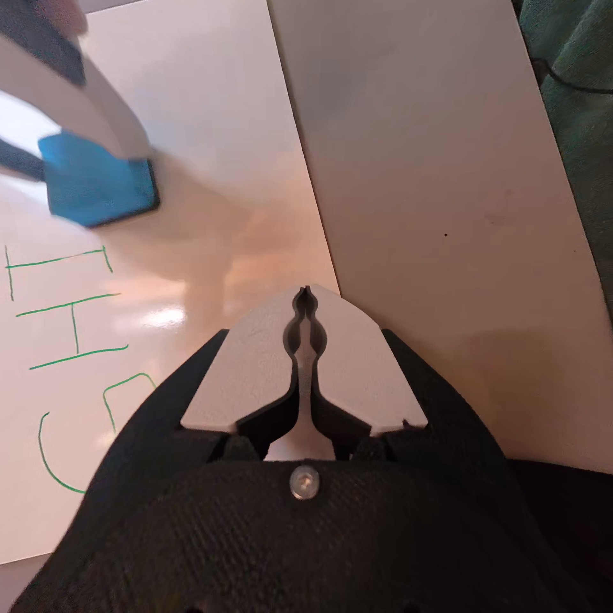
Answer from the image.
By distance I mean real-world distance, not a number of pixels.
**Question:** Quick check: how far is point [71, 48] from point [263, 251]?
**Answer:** about 4.0 in

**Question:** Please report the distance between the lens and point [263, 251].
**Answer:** about 6.0 in

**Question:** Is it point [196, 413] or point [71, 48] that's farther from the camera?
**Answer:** point [71, 48]

